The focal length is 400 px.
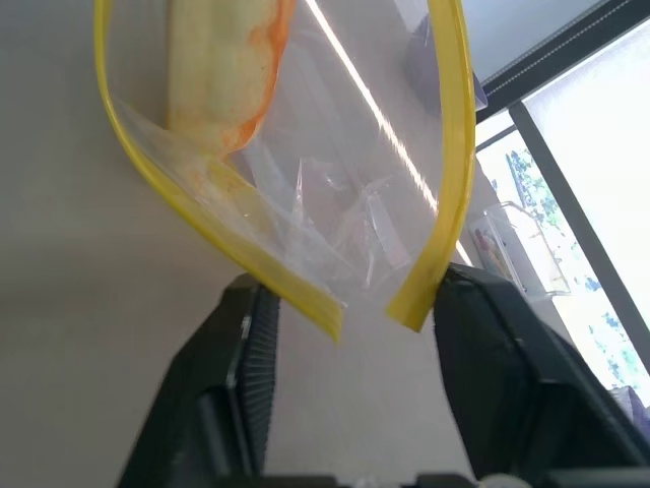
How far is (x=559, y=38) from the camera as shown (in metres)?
0.717

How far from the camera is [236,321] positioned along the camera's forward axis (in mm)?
73

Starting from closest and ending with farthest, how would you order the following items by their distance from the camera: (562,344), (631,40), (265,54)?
(562,344) < (265,54) < (631,40)

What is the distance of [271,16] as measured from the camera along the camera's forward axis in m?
0.126

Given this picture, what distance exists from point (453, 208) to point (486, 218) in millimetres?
344

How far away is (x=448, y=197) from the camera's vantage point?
0.092 meters

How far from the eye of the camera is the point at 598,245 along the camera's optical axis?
70.5 cm

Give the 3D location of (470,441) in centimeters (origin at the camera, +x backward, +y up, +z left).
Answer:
(-7.6, -3.8, -2.9)

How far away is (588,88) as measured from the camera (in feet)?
2.409

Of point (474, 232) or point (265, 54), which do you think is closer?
point (265, 54)

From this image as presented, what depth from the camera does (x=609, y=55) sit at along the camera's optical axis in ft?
2.334

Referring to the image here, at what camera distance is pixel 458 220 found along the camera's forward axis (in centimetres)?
9.0

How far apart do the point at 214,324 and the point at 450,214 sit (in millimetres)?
56

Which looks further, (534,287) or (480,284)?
(534,287)

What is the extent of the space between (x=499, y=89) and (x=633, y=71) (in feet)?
0.719

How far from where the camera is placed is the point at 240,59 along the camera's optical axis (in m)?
0.131

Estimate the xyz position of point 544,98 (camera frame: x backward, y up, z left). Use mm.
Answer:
(-765, 284, -435)

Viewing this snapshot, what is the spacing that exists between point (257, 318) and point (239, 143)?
111mm

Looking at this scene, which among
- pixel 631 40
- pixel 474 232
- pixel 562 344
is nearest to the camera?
pixel 562 344

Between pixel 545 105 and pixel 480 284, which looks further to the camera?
pixel 545 105

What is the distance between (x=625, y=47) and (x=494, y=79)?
21.5 cm

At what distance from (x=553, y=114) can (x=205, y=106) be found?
32.44 inches

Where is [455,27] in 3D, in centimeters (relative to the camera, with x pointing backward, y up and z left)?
(-8.8, 4.8, -3.0)
